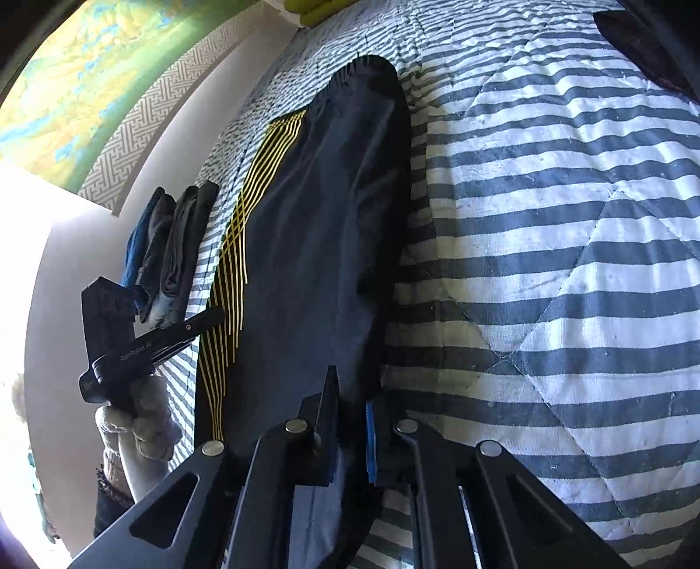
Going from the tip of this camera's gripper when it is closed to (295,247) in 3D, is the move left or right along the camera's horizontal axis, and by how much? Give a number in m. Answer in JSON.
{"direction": "left", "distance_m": 0.043}

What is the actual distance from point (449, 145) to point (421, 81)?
0.09 metres

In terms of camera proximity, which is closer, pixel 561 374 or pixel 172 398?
pixel 561 374

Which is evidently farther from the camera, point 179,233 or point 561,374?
point 179,233

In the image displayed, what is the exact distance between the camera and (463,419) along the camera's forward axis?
4.00 inches

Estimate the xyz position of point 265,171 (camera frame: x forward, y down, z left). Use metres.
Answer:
(0.255, -0.142, 0.091)

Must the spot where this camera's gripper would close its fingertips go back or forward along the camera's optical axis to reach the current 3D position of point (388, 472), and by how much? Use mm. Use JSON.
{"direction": "back", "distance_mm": 63}

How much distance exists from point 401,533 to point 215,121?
109.8 centimetres

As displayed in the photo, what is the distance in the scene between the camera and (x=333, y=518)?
0.11 meters

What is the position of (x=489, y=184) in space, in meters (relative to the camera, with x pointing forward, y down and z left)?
(0.117, -0.061, -0.072)

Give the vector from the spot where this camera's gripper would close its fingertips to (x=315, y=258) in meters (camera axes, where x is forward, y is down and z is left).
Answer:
(0.052, -0.067, 0.025)

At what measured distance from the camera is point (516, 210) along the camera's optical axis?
0.10 meters

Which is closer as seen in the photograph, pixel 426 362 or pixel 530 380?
pixel 530 380

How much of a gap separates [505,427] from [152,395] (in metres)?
0.29

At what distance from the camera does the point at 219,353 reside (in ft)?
0.79

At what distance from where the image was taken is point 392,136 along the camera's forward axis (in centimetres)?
14.3

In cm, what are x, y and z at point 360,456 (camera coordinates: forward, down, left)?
(10.9, 6.9, -0.4)

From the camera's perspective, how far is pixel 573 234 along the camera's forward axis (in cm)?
8.5

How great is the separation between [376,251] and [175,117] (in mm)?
923

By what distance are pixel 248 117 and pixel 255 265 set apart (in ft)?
1.87

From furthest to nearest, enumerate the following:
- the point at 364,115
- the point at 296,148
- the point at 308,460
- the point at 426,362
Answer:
the point at 296,148, the point at 364,115, the point at 426,362, the point at 308,460

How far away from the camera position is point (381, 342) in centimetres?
12.4

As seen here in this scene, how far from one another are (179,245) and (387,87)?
0.43 metres

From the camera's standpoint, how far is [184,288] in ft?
1.30

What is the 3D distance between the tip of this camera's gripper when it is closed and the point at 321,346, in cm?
4.0

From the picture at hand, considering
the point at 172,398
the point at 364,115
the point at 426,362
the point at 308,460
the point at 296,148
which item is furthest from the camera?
the point at 172,398

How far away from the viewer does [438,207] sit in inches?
5.29
